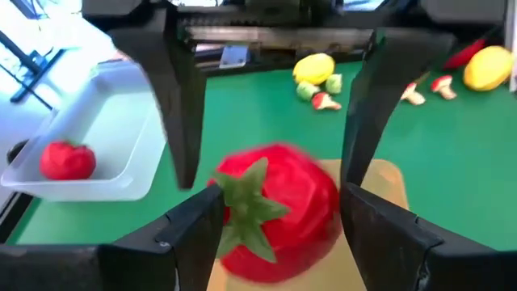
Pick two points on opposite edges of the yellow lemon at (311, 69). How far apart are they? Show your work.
Real size: about 6.4 cm
Edges: (293, 69), (334, 69)
Size in pixels = 334 - 293 = 41 px
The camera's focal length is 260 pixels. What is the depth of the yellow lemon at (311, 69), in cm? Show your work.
Distance = focal length * real size / size in pixels = 260 * 6.4 / 41 = 40.6 cm
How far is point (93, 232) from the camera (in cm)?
35.4
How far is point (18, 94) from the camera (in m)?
2.289
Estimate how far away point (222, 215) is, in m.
0.095
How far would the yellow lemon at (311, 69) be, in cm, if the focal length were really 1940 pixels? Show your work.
Distance = focal length * real size / size in pixels = 1940 * 6.4 / 41 = 302.8 cm
